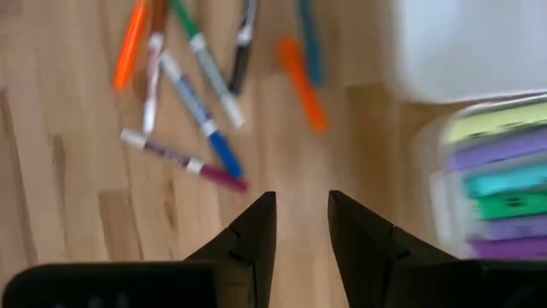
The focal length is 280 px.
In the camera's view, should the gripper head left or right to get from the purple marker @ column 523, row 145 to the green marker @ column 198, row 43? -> left
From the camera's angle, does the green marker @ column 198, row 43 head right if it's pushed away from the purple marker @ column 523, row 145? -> no
